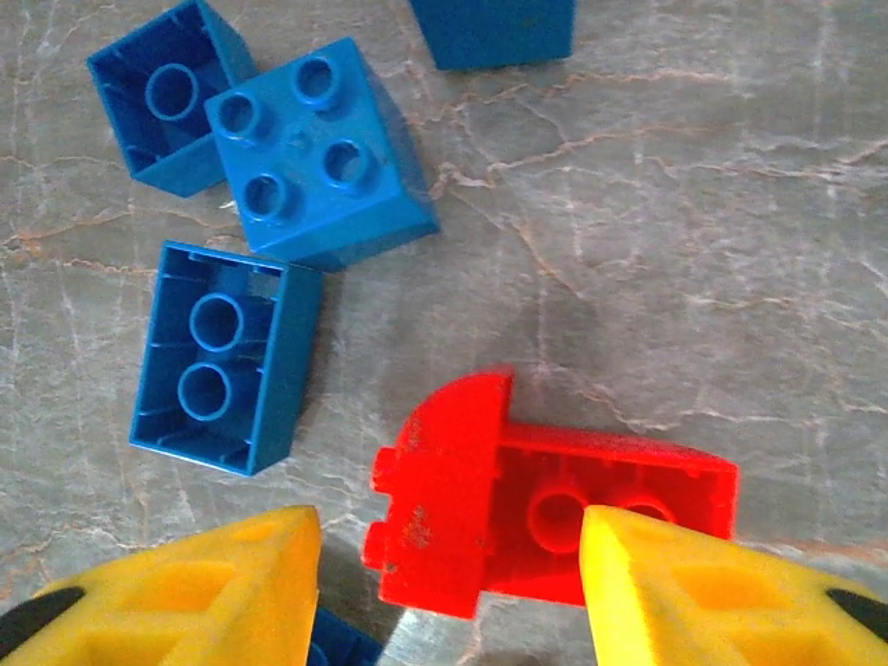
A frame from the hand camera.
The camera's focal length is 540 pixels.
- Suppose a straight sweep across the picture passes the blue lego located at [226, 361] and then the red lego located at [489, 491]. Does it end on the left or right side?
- Right
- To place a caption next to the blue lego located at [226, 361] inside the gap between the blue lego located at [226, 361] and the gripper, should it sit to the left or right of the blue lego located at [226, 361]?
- Right
